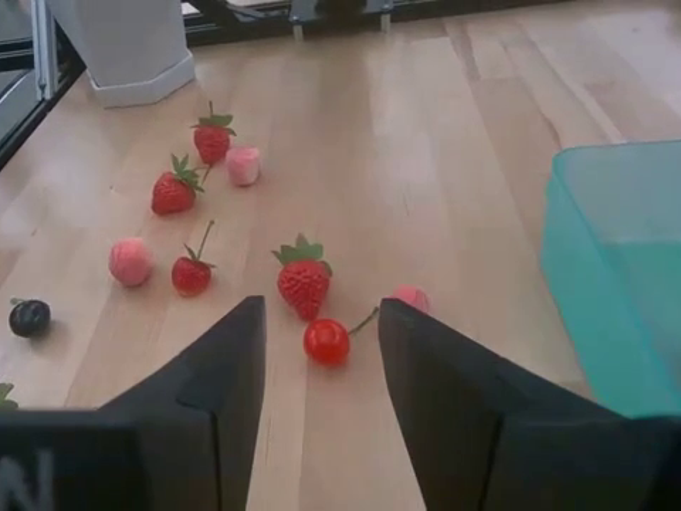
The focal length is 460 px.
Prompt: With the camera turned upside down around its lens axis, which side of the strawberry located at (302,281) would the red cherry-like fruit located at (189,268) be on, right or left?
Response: Right

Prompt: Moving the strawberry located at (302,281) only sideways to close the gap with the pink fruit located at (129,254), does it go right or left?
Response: Left

